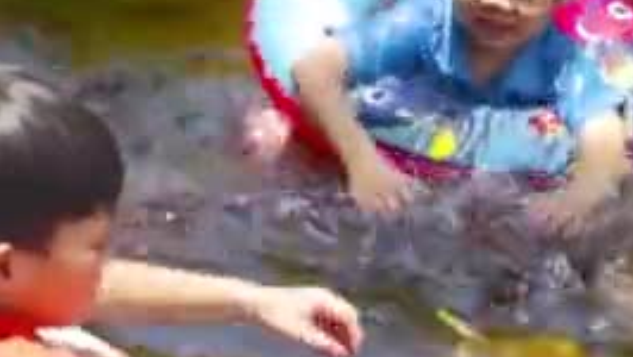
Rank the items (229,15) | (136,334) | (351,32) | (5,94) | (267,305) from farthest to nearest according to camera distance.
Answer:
(229,15) → (351,32) → (136,334) → (267,305) → (5,94)

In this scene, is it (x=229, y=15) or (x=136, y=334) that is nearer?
(x=136, y=334)

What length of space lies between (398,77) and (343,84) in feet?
0.53

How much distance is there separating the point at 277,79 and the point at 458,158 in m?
0.48

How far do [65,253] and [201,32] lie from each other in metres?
3.12

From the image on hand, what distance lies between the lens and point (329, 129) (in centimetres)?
459

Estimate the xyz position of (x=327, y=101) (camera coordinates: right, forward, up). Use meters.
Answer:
(0.02, 4.61, 0.17)

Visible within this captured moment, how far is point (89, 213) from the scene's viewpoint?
2.69m

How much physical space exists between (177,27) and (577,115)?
1530 millimetres

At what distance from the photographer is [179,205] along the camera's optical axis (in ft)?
15.1

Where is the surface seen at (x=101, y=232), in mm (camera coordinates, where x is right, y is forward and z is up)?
(-274, 2730, -68)

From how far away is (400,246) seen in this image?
4466 mm

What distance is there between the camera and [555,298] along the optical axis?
4.31 meters

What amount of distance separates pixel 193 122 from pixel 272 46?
0.32 metres

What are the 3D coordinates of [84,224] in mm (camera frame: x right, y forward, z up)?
(-292, 2697, -58)

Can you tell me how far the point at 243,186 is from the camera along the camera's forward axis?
4.74 metres

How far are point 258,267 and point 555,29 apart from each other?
0.89 m

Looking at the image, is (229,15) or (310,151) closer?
(310,151)

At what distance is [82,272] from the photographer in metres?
2.73

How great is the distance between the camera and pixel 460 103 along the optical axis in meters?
4.74

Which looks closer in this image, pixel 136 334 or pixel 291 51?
pixel 136 334

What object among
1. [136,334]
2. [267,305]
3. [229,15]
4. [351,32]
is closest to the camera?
[267,305]

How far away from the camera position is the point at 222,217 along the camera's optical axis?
457cm
